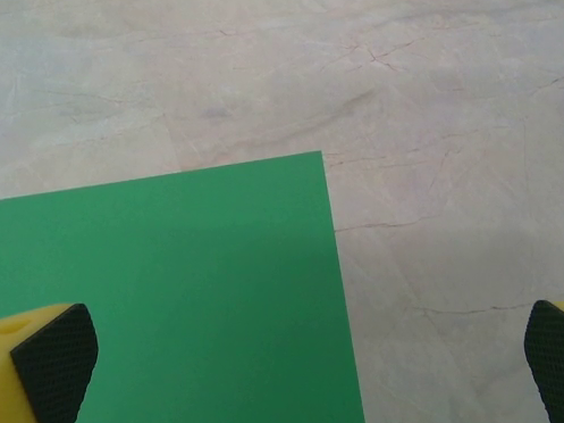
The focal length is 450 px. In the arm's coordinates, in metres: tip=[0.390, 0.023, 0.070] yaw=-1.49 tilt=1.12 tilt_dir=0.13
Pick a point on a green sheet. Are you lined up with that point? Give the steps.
Green sheet: pixel (203, 272)
Spot straight below the gripper: (330, 386)
Offset right in the picture ≈ -0.046 m
Offset up in the picture ≈ 0.040 m
Picture right, in the arm's axes = (cos(yaw), sin(yaw)) = (cos(-1.49), sin(-1.49)) = (0.081, -0.997)
Picture up, in the arm's axes = (-sin(yaw), cos(yaw)) = (0.997, 0.081)
Move = offset right × picture right + offset up × picture up = -0.046 × (0.081, -0.997) + 0.040 × (0.997, 0.081) = (0.036, 0.049) m
New position = tip + move = (0.390, 0.023) + (0.036, 0.049) = (0.426, 0.072) m
Length of the move = √(0.036² + 0.049²) = 0.061 m
Lined up (within 0.02 m)? 0.061 ≥ 0.02, so no
